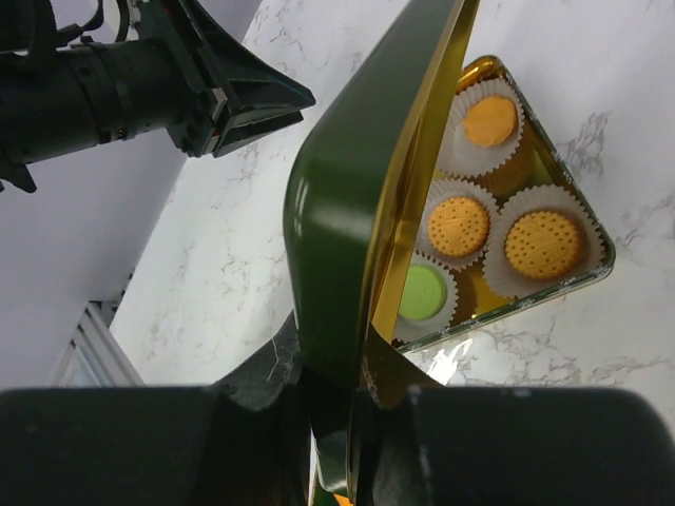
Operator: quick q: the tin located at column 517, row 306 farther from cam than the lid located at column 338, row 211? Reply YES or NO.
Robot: YES
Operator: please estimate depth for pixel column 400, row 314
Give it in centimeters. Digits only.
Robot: 33.9
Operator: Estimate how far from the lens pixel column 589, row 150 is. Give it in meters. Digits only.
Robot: 0.294
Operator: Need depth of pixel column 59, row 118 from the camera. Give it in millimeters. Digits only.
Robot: 230
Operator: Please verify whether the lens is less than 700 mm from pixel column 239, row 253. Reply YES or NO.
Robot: YES
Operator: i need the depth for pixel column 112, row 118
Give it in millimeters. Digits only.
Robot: 249
